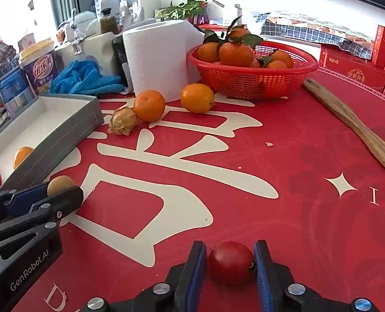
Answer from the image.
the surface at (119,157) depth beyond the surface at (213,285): 0.096m
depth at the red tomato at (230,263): 0.100m
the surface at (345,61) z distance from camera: 0.950m
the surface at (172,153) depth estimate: 0.195m
